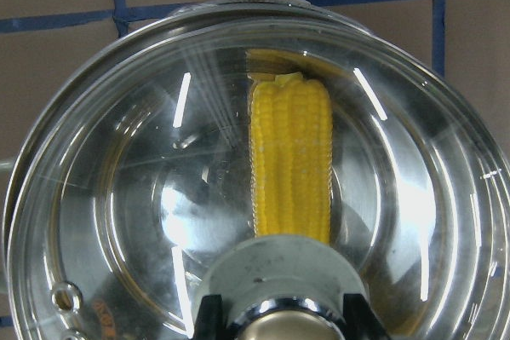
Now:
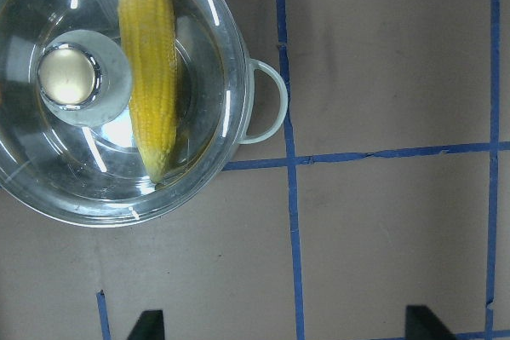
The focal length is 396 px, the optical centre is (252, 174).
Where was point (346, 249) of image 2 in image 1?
out of view
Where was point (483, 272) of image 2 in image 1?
out of view
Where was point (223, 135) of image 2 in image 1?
[436, 326]
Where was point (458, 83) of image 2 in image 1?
out of view
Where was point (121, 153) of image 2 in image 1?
hidden
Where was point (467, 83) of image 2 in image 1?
out of view
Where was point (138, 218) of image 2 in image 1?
out of view
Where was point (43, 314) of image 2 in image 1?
out of view
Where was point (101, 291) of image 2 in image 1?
out of view
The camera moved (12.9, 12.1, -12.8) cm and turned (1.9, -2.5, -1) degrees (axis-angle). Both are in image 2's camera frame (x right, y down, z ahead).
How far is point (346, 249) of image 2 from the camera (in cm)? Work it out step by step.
Match in image 1: out of view, so can't triangulate
Estimated depth ≈ 47.6 cm
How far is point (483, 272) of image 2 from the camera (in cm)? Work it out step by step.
Match in image 1: out of view, so can't triangulate
Estimated depth ≈ 47.9 cm
